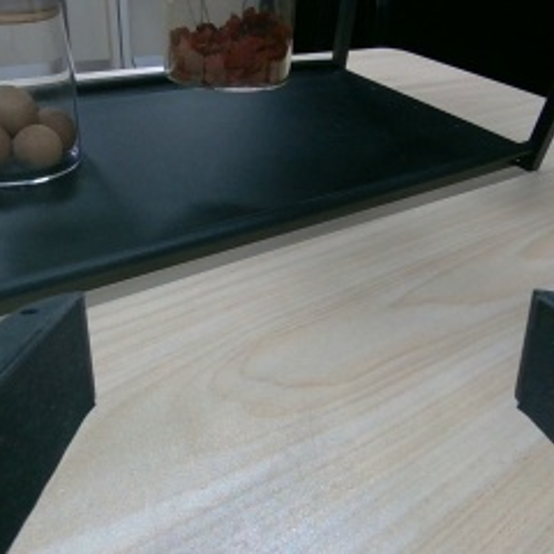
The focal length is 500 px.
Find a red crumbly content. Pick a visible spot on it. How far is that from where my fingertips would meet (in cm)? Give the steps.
Where the fingertips would meet: at (307, 310), depth ≈ 11.4 cm
Red crumbly content: at (229, 56), depth ≈ 23.1 cm
Forward = object depth − fingertip depth = 23.1 − 11.4 = 11.7 cm
Right of the fingertips ≈ -2.6 cm
Down from the fingertips ≈ -11.0 cm
Total distance = √(forward² + right² + down²) = √(11.7² + (-2.6)² + (-11.0)²) = 16.3 cm
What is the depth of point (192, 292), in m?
0.197
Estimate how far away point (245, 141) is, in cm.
29.8
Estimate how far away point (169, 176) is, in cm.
25.4
